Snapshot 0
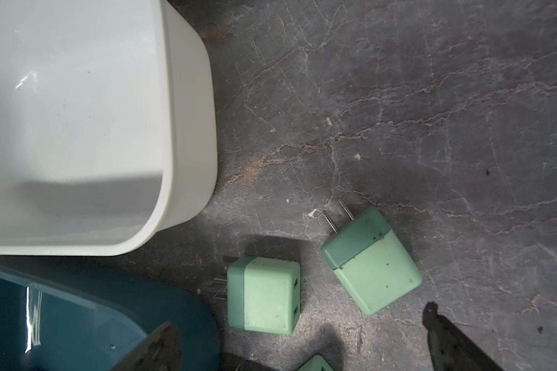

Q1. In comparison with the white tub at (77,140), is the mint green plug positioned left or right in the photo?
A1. right

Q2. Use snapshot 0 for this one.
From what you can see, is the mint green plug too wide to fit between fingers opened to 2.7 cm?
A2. yes

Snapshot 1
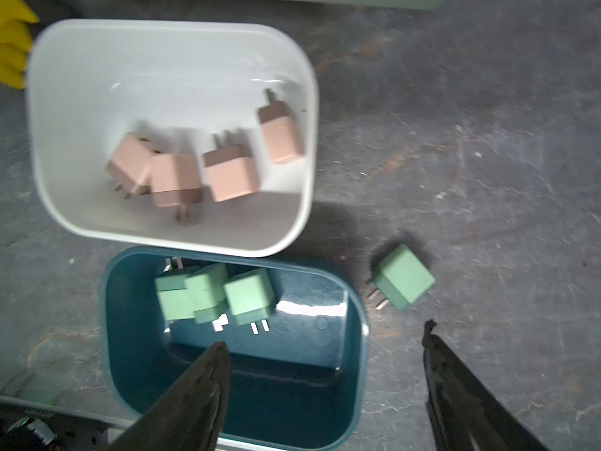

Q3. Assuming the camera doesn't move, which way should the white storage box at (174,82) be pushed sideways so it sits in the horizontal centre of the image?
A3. right

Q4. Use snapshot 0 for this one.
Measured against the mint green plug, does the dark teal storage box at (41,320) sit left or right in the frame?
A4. left

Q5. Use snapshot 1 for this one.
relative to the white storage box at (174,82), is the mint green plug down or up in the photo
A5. down

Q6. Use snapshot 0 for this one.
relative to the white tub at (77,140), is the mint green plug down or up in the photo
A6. down

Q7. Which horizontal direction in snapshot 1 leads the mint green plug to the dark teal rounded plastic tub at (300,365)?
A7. left

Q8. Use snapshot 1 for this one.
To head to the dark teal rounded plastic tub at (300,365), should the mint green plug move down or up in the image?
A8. down

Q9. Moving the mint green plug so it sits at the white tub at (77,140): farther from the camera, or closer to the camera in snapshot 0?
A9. farther

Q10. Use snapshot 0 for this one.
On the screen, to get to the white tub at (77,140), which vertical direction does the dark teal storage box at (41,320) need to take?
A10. up

